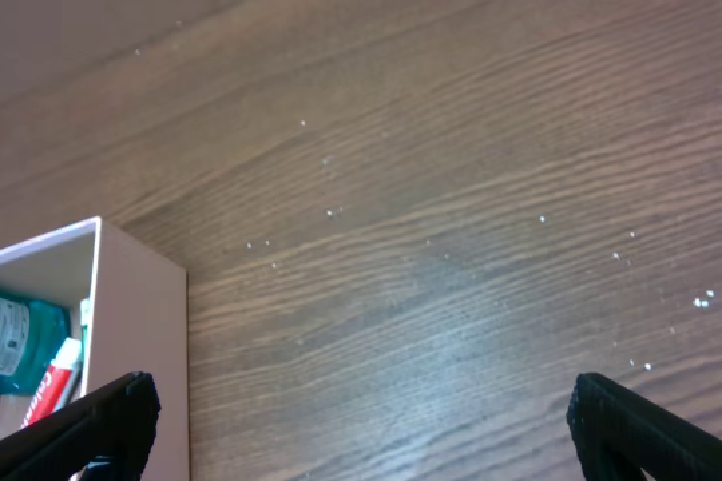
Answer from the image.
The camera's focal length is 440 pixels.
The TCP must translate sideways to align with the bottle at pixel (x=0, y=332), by 273 mm left.
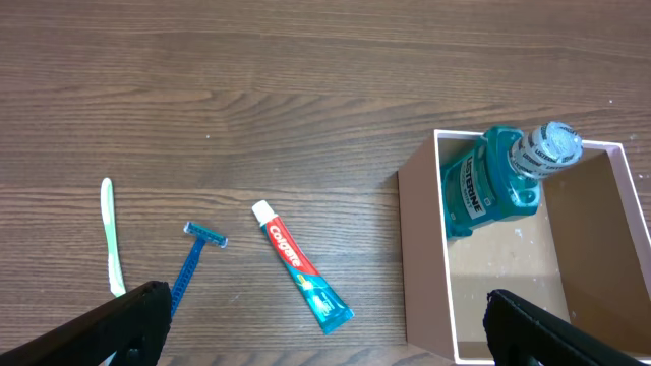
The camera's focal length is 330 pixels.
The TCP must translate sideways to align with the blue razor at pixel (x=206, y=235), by 116 mm left.
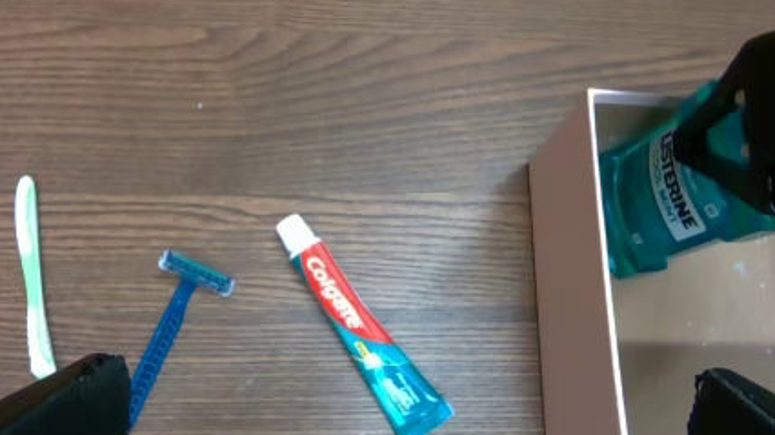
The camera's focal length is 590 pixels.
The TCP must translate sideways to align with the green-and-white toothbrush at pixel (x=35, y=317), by 205 mm left.
